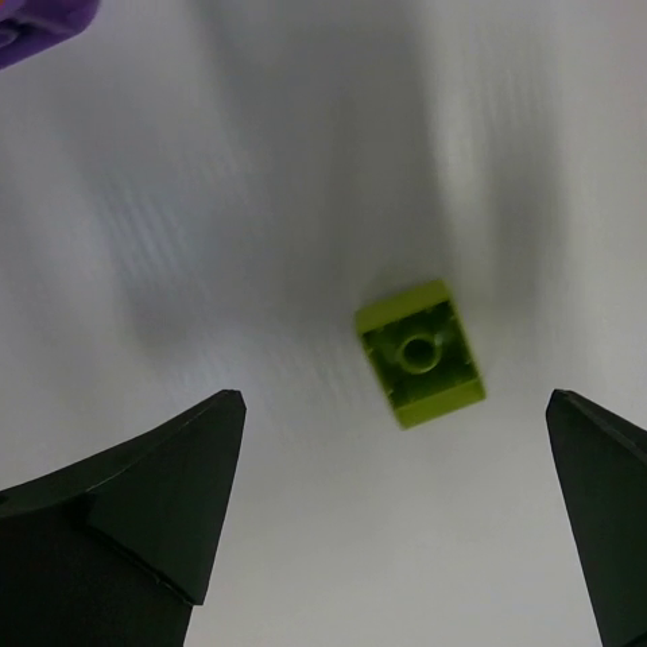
- What's the fingertip-to-target distance if the target is the lime-green lego located at (413, 336)?
- about 2.4 cm
- Compute the distance along the gripper's forward axis from the finger tips to the purple lego located at (6, 33).
- about 5.8 cm
- Give the lateral move that would center the gripper on the purple lego located at (6, 33).
- left: 9.3 cm
